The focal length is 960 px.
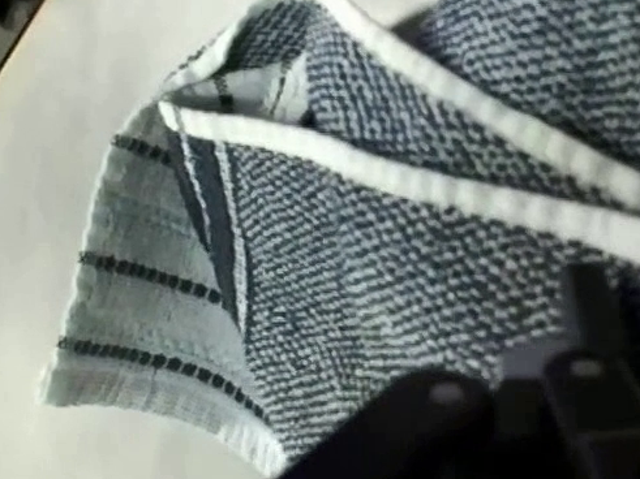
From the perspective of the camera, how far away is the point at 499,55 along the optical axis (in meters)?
0.192

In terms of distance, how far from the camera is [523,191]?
0.183m

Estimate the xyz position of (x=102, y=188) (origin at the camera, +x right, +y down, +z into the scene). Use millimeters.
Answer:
(-64, -16, 311)

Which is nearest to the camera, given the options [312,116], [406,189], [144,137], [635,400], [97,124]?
[635,400]

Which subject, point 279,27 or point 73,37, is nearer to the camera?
point 279,27

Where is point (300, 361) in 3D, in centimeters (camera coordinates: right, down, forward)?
(-0.4, 3.2, 26.2)

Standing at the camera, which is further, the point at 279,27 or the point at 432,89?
the point at 279,27

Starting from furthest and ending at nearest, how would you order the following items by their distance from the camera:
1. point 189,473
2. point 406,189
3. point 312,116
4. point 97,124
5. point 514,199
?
point 97,124 > point 189,473 > point 312,116 > point 406,189 > point 514,199

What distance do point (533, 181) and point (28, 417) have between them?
38.1cm

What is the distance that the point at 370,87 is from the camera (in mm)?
228

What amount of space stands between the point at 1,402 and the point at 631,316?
431mm

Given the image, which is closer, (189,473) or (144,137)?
(144,137)

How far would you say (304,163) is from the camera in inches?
9.66

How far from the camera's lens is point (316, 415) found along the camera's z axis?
0.841ft

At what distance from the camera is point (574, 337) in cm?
13.8

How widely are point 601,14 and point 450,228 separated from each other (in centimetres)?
5.5

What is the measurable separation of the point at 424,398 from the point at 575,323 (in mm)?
36

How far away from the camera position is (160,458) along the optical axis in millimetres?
408

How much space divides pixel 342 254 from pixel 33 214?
0.298m

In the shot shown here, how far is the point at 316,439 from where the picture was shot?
25.8 cm

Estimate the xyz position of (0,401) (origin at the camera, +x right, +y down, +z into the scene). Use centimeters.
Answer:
(-15.7, 8.2, 52.9)

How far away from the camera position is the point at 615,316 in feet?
0.459

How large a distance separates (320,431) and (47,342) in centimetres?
26.3
